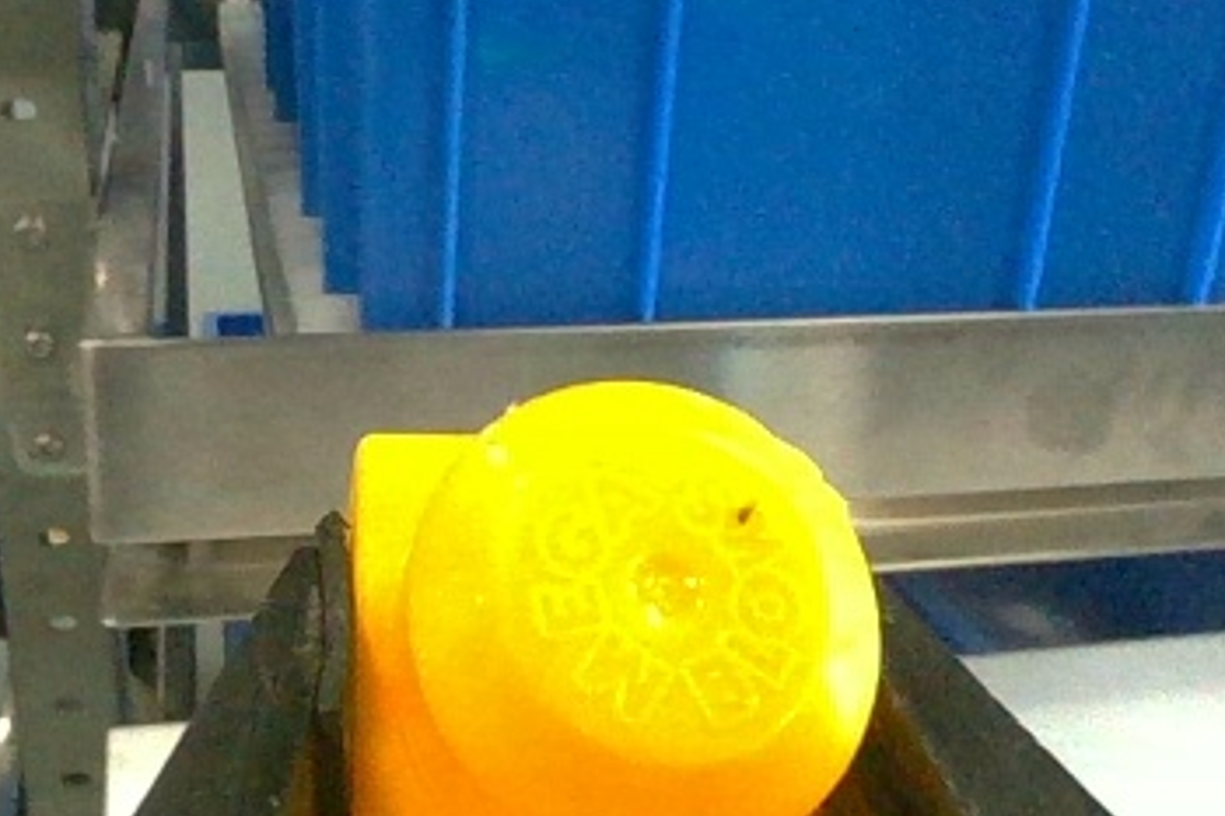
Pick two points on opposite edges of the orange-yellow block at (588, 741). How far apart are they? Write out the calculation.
True span ~ 2.7 cm
Edge pixels: (355, 738), (855, 745)
Span in the image = sqrt((855 - 355)**2 + (745 - 738)**2) = 500 px
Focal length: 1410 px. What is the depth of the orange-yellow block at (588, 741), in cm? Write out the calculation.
Depth = focal length * true span / span in the image = 1410 * 2.7 / 500 = 7.6 cm
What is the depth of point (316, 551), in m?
0.09
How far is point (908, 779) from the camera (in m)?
0.08
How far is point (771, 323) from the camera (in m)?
0.43
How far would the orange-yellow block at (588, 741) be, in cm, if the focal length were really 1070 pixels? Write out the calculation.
Depth = focal length * true span / span in the image = 1070 * 2.7 / 500 = 5.8 cm
